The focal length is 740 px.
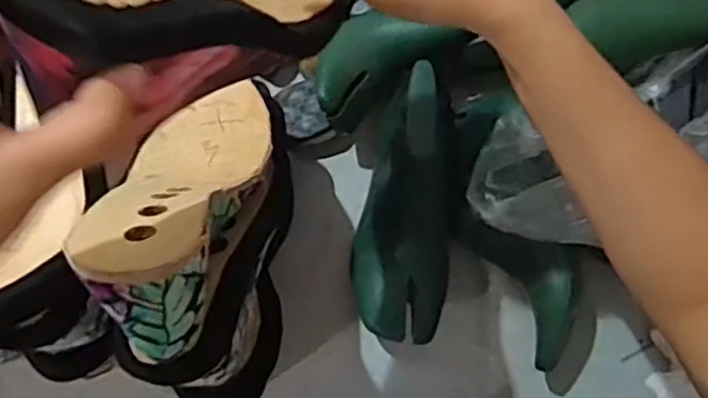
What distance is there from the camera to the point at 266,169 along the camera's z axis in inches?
19.27

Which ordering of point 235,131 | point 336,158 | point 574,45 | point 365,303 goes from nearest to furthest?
point 574,45, point 235,131, point 365,303, point 336,158

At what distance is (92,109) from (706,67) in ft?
1.594

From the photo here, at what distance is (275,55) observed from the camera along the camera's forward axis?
0.336 m

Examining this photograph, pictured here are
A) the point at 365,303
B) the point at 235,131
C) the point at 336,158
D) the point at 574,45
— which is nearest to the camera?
the point at 574,45

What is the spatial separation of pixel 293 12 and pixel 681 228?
218mm

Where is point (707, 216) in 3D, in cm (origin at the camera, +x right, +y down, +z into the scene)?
(17.2, 0.9, 36.0)

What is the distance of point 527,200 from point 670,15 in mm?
172

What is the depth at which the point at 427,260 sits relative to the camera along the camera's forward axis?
57.7cm

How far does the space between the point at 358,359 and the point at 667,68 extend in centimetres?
32.5

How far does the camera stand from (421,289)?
577 millimetres

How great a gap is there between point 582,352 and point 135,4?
477mm

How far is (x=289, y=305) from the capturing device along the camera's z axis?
605mm

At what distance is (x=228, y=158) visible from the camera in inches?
18.83

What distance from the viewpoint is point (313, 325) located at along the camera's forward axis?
0.598 m

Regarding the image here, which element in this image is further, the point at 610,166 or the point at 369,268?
the point at 369,268

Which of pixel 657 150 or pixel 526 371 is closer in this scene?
pixel 657 150

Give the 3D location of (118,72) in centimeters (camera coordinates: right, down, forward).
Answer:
(-7.5, -4.0, 23.4)

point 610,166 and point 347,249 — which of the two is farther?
point 347,249

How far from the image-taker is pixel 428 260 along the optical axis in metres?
0.577

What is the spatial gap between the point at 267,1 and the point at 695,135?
289 millimetres

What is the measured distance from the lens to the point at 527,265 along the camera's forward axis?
0.593 metres

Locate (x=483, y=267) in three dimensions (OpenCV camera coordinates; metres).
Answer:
(0.110, 0.058, 0.628)
